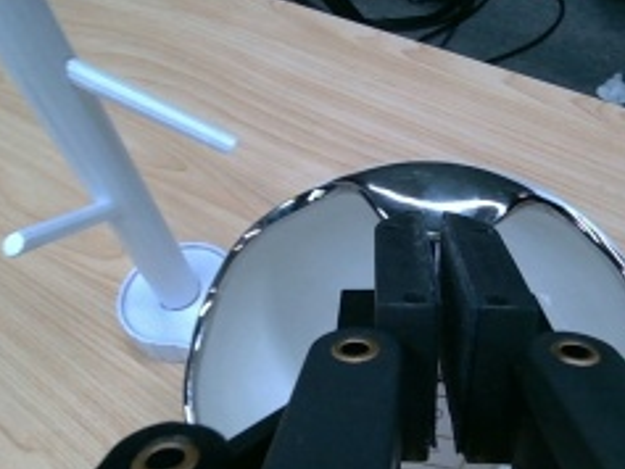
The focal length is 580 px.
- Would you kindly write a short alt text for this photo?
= A black gripper is positioned over a shiny, round object beside a white pegged stand on a wood-grain table.
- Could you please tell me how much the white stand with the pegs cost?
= I'm sorry, but the photo can't tell me how much the stand cost.
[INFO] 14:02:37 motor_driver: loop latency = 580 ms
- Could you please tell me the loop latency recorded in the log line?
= The recorded loop latency is 580 ms.
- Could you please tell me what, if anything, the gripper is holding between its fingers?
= Nothing visible
- Is the separation between the white stand @ 67,111 and the camera under 10 centimetres?
= No.
